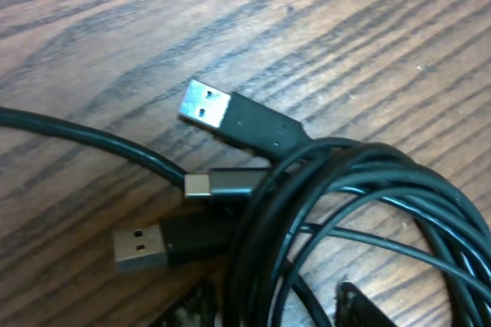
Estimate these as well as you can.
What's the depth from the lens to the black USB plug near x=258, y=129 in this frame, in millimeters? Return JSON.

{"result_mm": 104}

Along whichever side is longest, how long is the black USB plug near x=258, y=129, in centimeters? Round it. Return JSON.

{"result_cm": 4}

